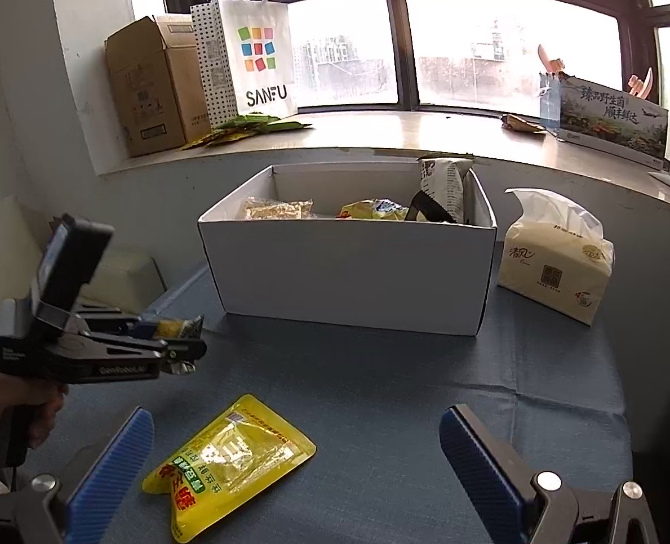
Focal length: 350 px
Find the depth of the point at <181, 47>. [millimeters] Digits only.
696
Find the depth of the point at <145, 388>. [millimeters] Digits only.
298
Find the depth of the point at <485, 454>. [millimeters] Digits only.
78
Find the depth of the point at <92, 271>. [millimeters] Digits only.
177
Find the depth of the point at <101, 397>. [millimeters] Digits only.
287
